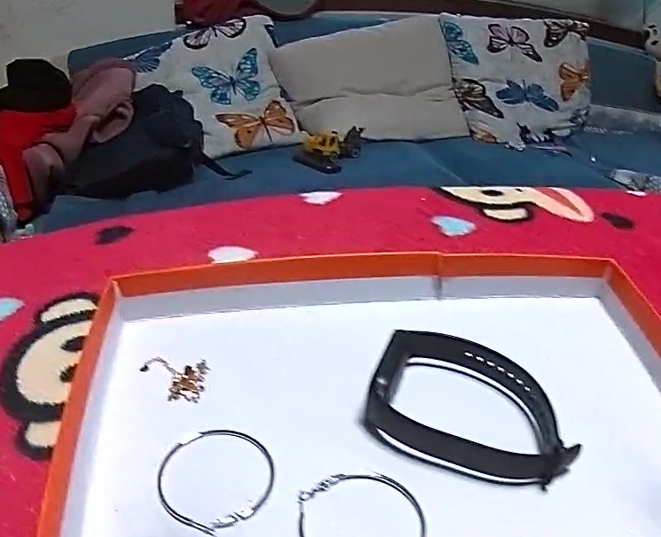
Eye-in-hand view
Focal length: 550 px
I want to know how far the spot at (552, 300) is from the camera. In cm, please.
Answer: Around 31.9 cm
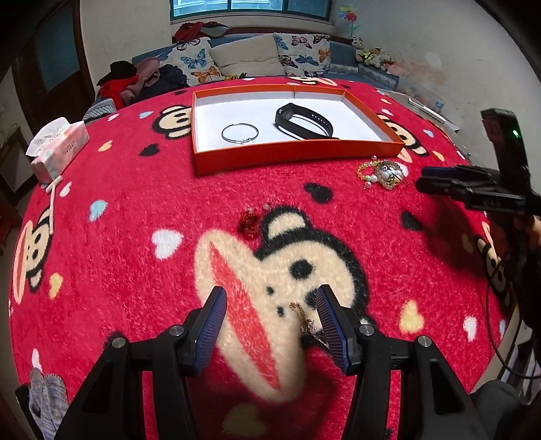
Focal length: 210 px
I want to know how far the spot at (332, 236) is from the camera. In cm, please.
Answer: Around 18.2 cm
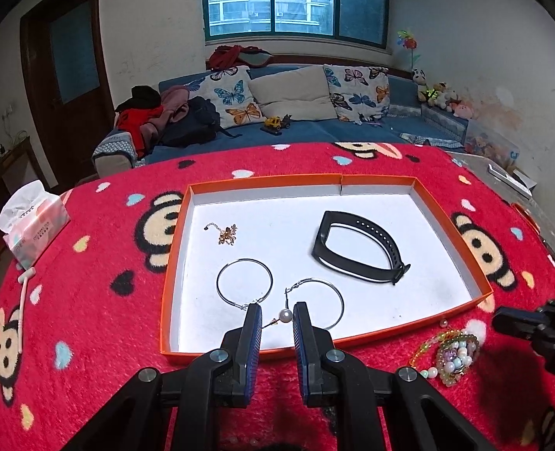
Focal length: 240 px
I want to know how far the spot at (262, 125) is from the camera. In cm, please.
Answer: Around 143.1 cm
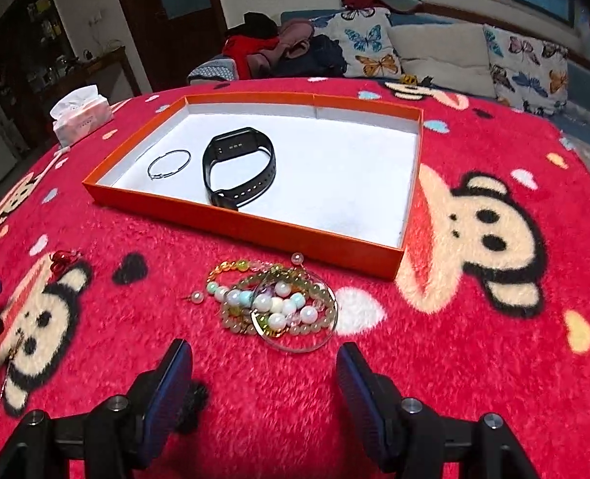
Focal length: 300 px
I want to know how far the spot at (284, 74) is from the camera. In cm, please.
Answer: Around 130.6 cm
